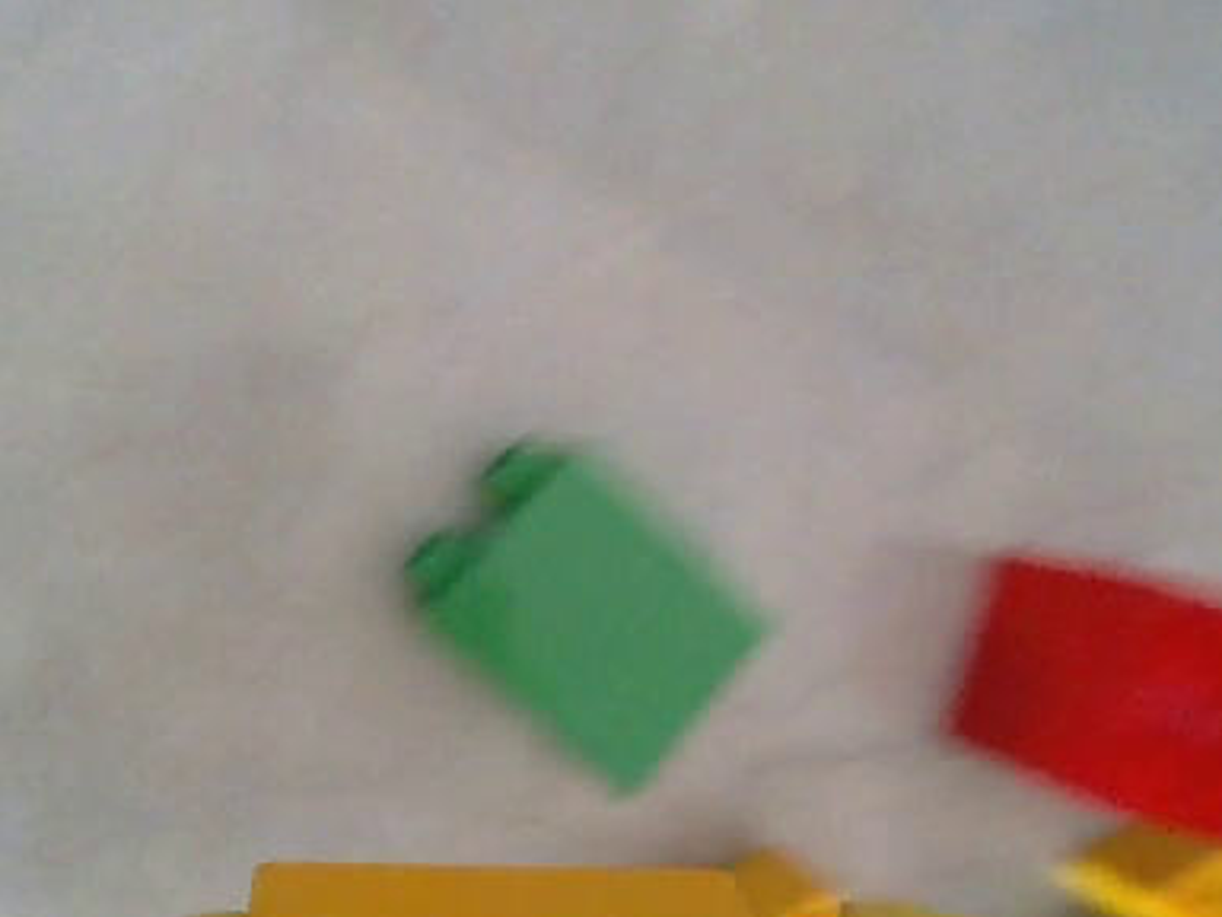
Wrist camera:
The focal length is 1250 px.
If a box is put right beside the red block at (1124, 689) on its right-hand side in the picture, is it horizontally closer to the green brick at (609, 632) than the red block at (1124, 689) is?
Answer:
No.
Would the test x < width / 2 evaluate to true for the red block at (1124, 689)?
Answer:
No.
